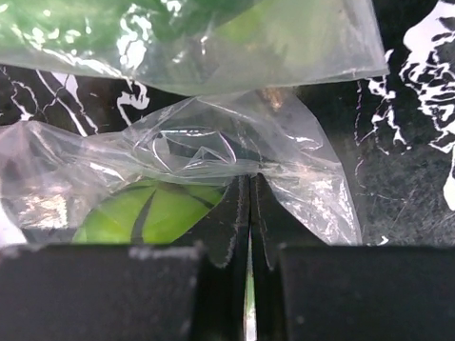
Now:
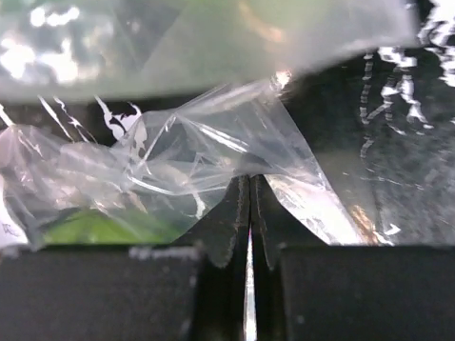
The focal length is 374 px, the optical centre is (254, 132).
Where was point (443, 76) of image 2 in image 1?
[420, 106]
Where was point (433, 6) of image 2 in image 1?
[410, 51]
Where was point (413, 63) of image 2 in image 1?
[395, 95]
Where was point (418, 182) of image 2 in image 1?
[403, 196]
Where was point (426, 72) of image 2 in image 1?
[406, 103]
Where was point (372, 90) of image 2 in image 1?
[362, 117]
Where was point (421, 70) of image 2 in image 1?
[402, 102]
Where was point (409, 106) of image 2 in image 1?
[394, 131]
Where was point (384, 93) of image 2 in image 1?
[373, 120]
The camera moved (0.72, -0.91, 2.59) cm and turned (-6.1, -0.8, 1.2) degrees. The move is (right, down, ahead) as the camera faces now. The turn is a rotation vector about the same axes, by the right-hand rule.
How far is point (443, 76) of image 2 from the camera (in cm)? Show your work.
In image 1: (420, 106)
Lens distortion: small
With the camera's turn undone = (420, 106) rotated by (6.1, 0.8, -1.2) degrees = (428, 62)
Disparity in x = 428 − 443 = -15 px
Pixels from centre = 428 − 254 = 174 px
Depth = (focal length × move right − pixels from centre × move ahead) ÷ disparity = (374 × 0.72 − 174 × 2.59) ÷ (-15) = (269.28 − 450.66) ÷ (-15) = -181.38 ÷ (-15) = 12.1 cm
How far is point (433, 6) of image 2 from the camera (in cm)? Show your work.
In image 1: (410, 51)
Lens distortion: small
With the camera's turn undone = (410, 51) rotated by (6.1, 0.8, -1.2) degrees = (419, 4)
Disparity in x = 419 − 433 = -14 px
Pixels from centre = 419 − 254 = 165 px
Depth = (focal length × move right − pixels from centre × move ahead) ÷ disparity = (374 × 0.72 − 165 × 2.59) ÷ (-14) = (269.28 − 427.35) ÷ (-14) = -158.07 ÷ (-14) = 11.3 cm
